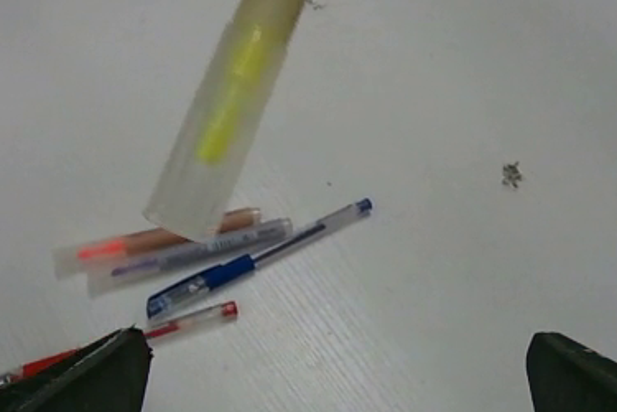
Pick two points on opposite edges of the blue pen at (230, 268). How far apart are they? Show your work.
Actual size ≈ 14.7 cm
Edge pixels: (147, 311), (369, 199)
Apparent size = √((369 − 147)² + (311 − 199)²) = 249 px
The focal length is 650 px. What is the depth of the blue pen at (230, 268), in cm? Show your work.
Distance from the camera = focal length × actual size ÷ apparent size = 650 × 14.7 ÷ 249 = 38.4 cm
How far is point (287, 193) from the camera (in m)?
0.40
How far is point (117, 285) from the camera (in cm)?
35.9
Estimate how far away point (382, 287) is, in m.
0.38
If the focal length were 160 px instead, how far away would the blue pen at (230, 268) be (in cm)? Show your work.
Distance from the camera = focal length × actual size ÷ apparent size = 160 × 14.7 ÷ 249 = 9.4 cm
